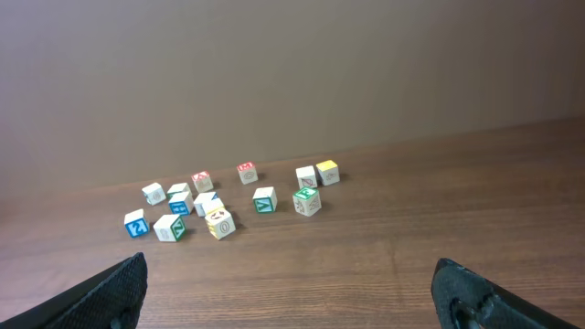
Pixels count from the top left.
gripper advance to level with the football cube @ column 169, row 227: 28.4 cm
the pale cube @ column 220, row 220 offset left or right: 10.0 cm to the left
the green-faced cube @ column 305, row 197 camera distance: 43.3 cm
the green-faced cube @ column 305, row 197 left/right from fingers: 2.1 cm to the right
sideways offset of the football cube @ column 169, row 227 from fingertips: 17.9 cm to the left
